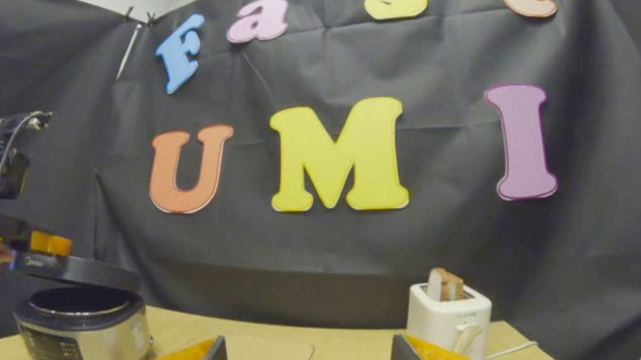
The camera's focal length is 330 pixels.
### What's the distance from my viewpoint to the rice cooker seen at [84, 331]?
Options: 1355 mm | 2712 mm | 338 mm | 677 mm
338 mm

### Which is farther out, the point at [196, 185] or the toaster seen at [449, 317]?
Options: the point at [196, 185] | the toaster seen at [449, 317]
the point at [196, 185]

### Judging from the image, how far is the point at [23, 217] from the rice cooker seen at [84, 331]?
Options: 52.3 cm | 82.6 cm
82.6 cm

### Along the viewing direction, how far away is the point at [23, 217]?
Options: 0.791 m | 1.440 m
0.791 m

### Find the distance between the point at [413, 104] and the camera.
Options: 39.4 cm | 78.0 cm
78.0 cm

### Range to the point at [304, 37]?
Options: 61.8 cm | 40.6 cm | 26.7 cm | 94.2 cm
94.2 cm

